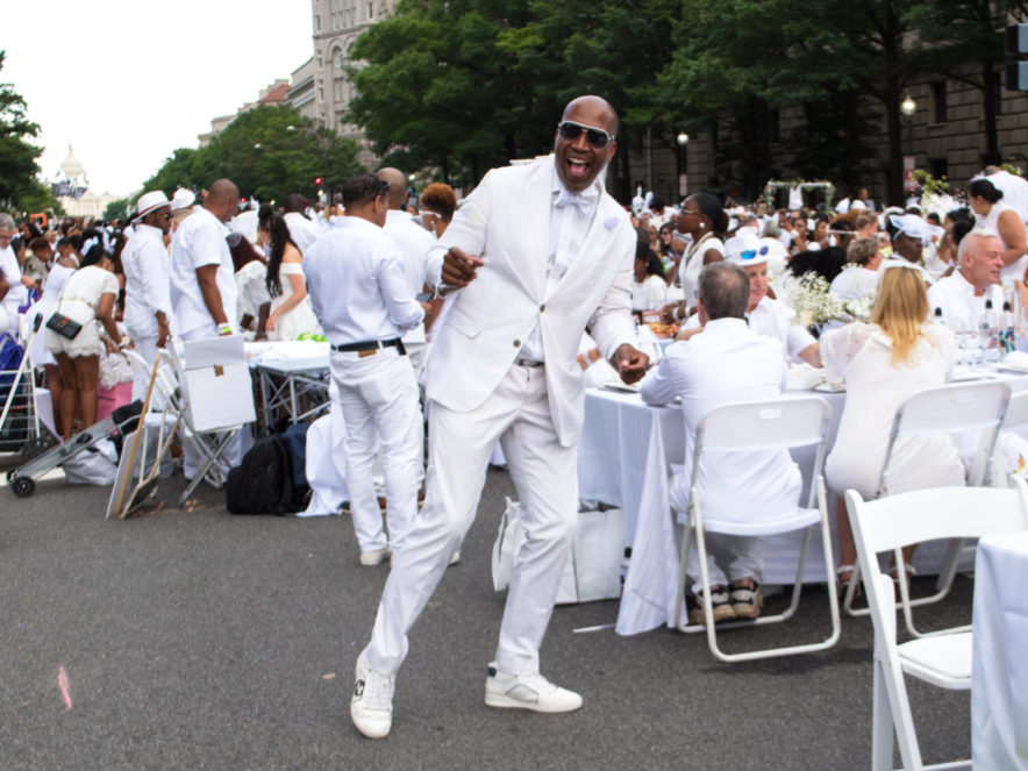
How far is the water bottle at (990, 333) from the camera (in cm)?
778.1
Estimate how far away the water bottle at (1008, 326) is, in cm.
777.7
